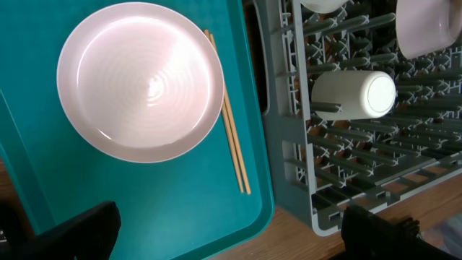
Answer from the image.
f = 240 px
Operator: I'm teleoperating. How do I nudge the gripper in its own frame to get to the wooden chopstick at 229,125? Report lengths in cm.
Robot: 0.3 centimetres left, then 7.0 centimetres down, then 23.8 centimetres forward
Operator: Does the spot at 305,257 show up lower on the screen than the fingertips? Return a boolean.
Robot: True
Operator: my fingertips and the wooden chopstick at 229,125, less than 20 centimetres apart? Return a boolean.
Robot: False
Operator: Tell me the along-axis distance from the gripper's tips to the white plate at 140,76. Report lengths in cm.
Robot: ~21.6 centimetres
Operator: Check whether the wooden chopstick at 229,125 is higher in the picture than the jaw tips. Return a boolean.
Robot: True
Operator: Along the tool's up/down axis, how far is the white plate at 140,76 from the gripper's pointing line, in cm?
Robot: 0.6 centimetres up
